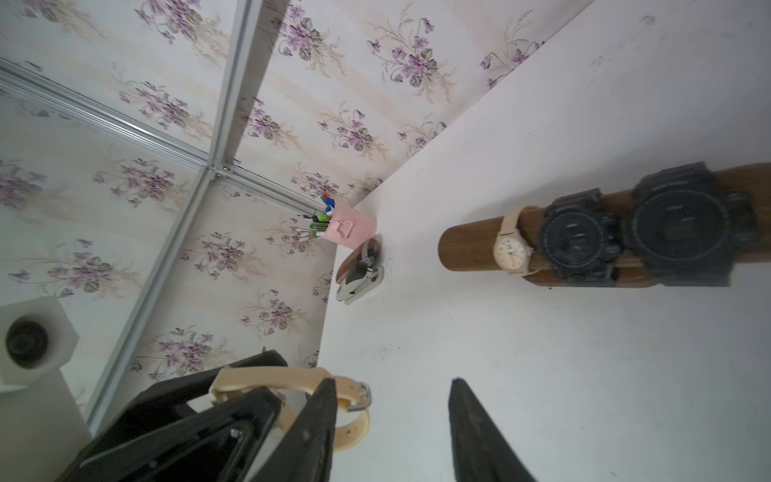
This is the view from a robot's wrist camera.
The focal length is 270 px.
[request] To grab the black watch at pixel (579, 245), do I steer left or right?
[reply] right
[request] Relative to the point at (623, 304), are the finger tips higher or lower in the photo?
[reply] Lower.
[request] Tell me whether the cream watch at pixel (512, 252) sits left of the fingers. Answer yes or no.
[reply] No.
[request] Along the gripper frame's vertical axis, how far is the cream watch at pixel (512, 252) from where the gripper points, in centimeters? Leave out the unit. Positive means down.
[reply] 2.9
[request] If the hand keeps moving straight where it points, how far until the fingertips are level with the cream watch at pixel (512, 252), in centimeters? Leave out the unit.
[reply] 14.9
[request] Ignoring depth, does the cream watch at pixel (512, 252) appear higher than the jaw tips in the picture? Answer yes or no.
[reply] Yes.
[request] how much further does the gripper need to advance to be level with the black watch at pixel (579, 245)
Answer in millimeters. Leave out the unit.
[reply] 112
